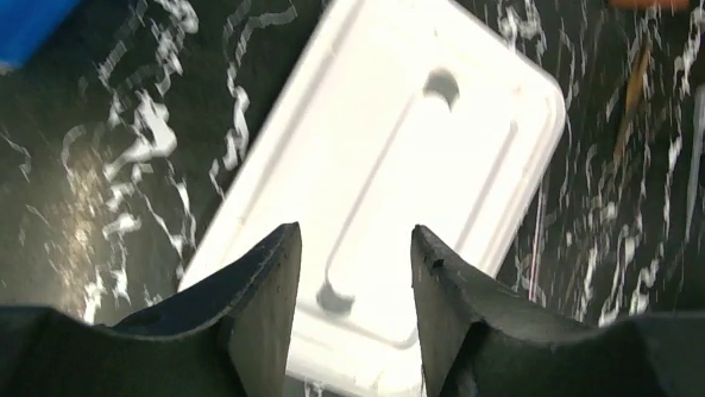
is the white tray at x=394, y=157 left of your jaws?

No.

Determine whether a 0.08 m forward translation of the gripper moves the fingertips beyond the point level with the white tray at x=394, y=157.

No.

